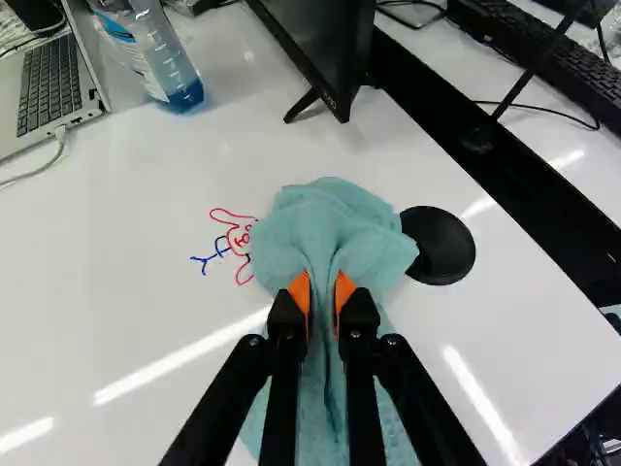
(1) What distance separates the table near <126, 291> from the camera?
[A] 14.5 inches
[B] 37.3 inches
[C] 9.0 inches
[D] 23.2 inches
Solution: [C] 9.0 inches
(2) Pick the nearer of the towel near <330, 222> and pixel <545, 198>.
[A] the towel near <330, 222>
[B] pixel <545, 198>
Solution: [A] the towel near <330, 222>
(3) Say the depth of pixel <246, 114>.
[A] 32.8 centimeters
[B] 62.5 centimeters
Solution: [A] 32.8 centimeters
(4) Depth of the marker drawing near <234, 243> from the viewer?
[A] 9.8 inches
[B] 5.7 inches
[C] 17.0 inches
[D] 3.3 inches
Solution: [A] 9.8 inches
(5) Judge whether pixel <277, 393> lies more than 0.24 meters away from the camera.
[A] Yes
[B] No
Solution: [B] No
